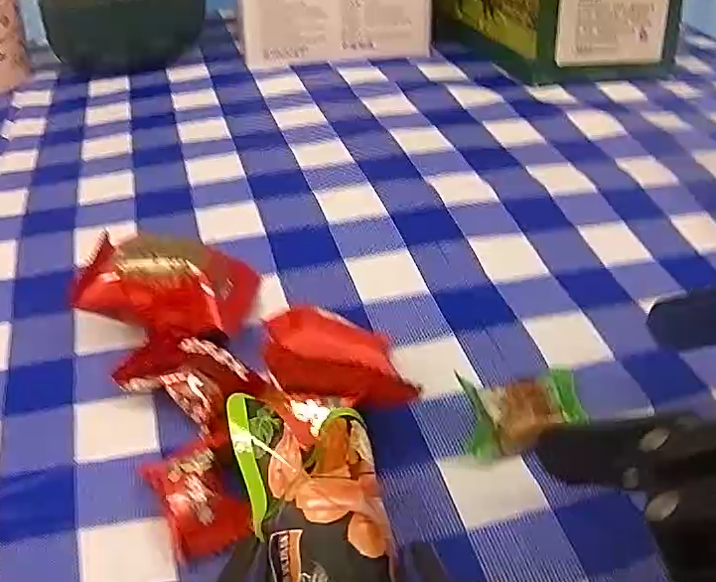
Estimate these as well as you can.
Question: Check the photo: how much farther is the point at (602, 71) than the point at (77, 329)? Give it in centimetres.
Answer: 20.5cm

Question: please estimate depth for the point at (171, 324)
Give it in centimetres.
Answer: 25.7cm

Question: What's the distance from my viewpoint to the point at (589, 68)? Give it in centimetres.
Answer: 47.3cm

